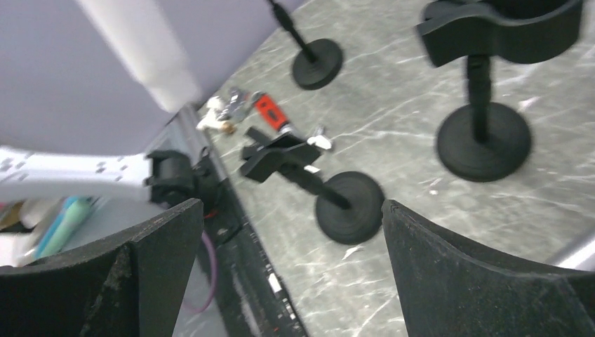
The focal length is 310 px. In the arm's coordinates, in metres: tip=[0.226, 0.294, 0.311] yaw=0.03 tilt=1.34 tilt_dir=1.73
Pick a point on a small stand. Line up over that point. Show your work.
Small stand: pixel (346, 200)
Where the gripper would land: (413, 269)
Gap right in the image ≈ -0.073 m
Gap up in the image ≈ 0.096 m
Image right, in the arm's axes = (cos(yaw), sin(yaw)) = (cos(0.03), sin(0.03)) = (1.000, 0.030)
Image up, in the arm's axes = (-sin(yaw), cos(yaw)) = (-0.030, 1.000)
Move = gap right × image right + gap up × image up = -0.073 × (1.000, 0.030) + 0.096 × (-0.030, 1.000) = (-0.076, 0.094) m
Goal = tip + move = (0.226, 0.294) + (-0.076, 0.094) = (0.150, 0.388) m
Distance to move = √((-0.076)² + 0.094²) = 0.121 m
Already lined up (within 0.02 m)? 0.121 ≥ 0.02, so no
